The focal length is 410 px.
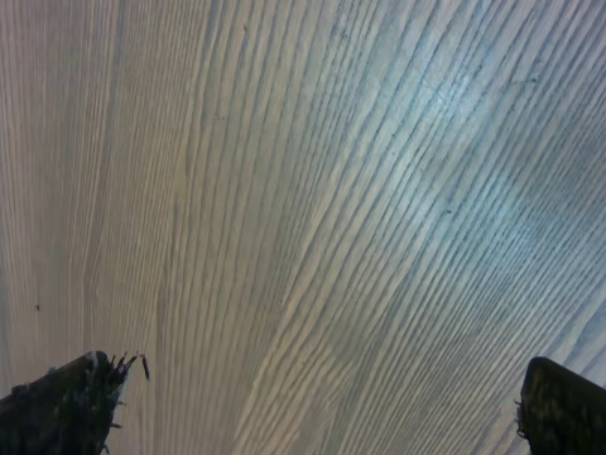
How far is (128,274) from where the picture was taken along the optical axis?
0.405 meters

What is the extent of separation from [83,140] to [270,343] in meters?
0.248

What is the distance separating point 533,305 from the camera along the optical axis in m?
0.224

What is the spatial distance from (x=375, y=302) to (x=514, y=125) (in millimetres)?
139

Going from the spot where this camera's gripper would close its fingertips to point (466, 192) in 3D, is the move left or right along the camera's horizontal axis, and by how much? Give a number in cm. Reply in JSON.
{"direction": "right", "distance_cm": 8.7}

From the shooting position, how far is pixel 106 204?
1.281ft

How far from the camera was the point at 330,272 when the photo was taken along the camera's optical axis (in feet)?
0.941

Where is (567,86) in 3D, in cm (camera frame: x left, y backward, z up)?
(-12.7, -18.7, 6.7)

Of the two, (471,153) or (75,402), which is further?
(471,153)

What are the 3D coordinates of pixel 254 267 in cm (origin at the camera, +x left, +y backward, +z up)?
(3.7, -32.1, -3.1)

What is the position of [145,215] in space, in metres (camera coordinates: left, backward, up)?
(0.137, -0.367, 0.010)

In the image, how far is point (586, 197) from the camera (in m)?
0.196

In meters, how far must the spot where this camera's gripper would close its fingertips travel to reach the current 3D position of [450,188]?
0.166

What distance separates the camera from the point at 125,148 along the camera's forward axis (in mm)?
356

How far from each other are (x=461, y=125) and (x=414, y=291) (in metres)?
0.105

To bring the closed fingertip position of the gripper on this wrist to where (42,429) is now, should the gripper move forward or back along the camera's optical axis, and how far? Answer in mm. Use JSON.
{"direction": "back", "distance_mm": 24}

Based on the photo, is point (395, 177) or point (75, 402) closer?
point (75, 402)

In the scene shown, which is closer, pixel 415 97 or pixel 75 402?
pixel 75 402

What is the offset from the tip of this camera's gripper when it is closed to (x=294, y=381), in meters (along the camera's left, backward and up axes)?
(0.011, -0.240, -0.091)

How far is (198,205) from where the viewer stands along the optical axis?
13.04 inches

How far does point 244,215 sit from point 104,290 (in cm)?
21.7

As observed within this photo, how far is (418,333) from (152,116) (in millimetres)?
258

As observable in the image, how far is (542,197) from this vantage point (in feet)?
0.677

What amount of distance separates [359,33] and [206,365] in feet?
1.016

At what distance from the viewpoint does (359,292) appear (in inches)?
11.00

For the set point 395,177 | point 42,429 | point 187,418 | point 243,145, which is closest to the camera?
point 42,429

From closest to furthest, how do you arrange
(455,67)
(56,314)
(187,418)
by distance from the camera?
(455,67) → (187,418) → (56,314)
